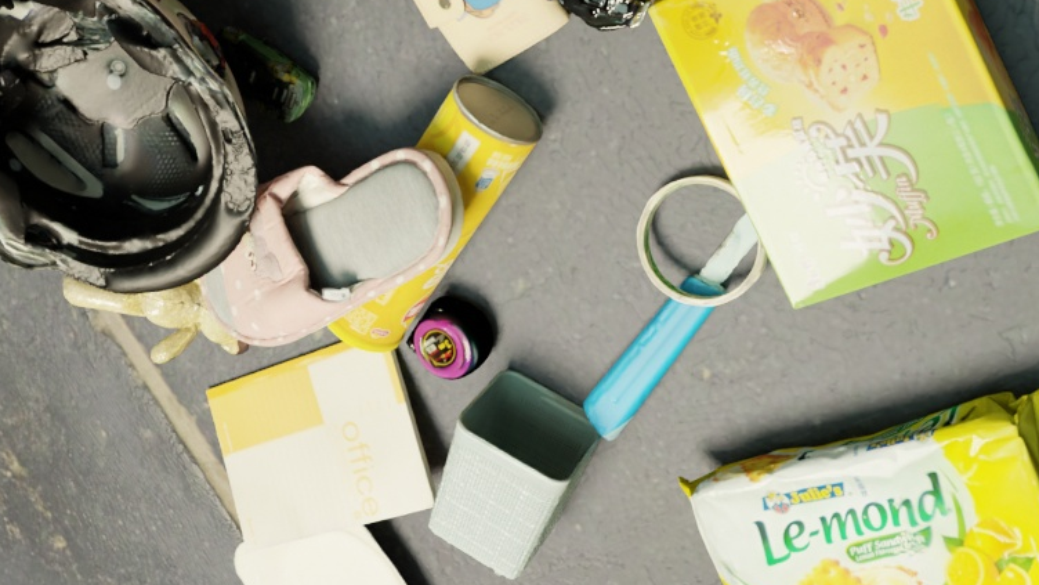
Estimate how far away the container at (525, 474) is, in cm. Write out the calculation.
Endpoints: (551, 390), (458, 550)
Actual size ≈ 13.6 cm
Apparent size = √((551 − 458)² + (550 − 390)²) = 185 px
Focal length ≈ 1270 px
Depth = focal length × actual size ÷ apparent size = 1270 × 13.6 ÷ 185 = 93.4 cm
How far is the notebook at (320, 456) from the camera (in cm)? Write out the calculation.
Endpoints: (224, 466), (414, 418)
Actual size ≈ 16.0 cm
Apparent size = √((414 − 224)² + (466 − 418)²) = 196 px
Depth = focal length × actual size ÷ apparent size = 1270 × 16.0 ÷ 196 = 103.7 cm
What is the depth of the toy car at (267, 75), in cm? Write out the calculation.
Endpoints: (216, 34), (314, 100)
Actual size ≈ 8.8 cm
Apparent size = √((314 − 216)² + (100 − 34)²) = 118 px
Depth = focal length × actual size ÷ apparent size = 1270 × 8.8 ÷ 118 = 94.7 cm
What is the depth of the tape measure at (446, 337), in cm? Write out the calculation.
Endpoints: (476, 304), (427, 371)
Actual size ≈ 6.2 cm
Apparent size = √((476 − 427)² + (371 − 304)²) = 83 px
Depth = focal length × actual size ÷ apparent size = 1270 × 6.2 ÷ 83 = 94.9 cm
